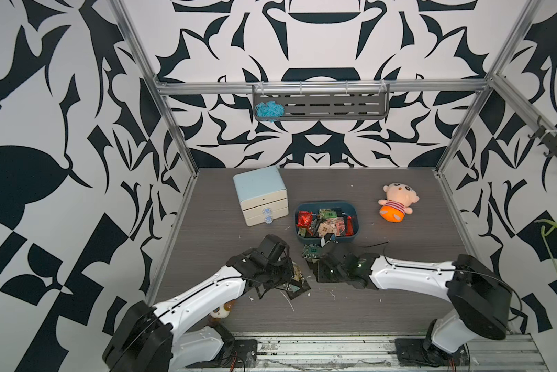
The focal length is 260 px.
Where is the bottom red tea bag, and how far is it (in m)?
(349, 232), 0.997 m
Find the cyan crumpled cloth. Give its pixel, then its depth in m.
(269, 110), 0.921 m
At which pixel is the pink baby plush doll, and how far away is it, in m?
(400, 197), 1.025 m
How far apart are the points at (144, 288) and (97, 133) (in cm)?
52.4
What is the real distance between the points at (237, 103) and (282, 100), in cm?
19.2
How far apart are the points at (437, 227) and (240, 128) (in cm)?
89.9
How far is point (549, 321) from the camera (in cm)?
72.0
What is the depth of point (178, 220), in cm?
111.2
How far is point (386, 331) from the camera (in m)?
0.80
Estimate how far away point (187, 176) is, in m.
1.25
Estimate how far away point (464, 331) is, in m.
0.53
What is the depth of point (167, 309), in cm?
44.8
